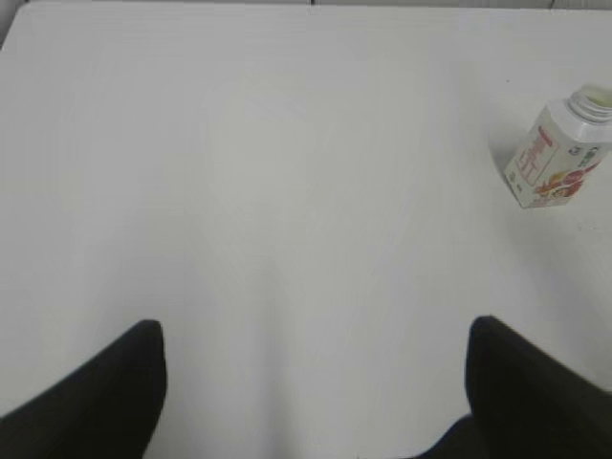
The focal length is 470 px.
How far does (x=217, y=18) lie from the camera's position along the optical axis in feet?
2.202

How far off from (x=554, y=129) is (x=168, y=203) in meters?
0.360

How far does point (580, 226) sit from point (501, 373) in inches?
17.08

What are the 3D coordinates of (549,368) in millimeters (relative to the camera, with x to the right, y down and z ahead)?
(44, 28, 87)

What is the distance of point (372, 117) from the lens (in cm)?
55.3

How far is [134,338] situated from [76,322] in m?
0.314

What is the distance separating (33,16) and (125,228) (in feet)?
1.347

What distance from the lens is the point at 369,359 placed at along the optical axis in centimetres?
36.6

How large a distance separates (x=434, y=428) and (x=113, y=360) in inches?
11.90

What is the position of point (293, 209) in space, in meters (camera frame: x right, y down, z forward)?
(-0.013, -0.004, 0.457)

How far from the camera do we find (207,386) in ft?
1.136

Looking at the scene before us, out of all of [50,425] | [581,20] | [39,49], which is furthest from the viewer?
[581,20]

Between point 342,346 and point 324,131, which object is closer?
point 342,346

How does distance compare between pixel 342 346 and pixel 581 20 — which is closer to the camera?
pixel 342 346

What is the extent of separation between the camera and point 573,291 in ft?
1.364

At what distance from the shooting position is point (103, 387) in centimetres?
8.3

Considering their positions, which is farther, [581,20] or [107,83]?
[581,20]

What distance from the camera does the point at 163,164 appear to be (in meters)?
0.486

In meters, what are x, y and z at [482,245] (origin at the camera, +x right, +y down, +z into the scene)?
(0.165, 0.029, 0.443)

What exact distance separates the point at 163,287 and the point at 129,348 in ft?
1.028

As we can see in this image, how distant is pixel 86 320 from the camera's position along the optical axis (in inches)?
14.72

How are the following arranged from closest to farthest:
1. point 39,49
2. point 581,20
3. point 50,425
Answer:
1. point 50,425
2. point 39,49
3. point 581,20

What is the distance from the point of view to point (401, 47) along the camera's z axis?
2.134ft
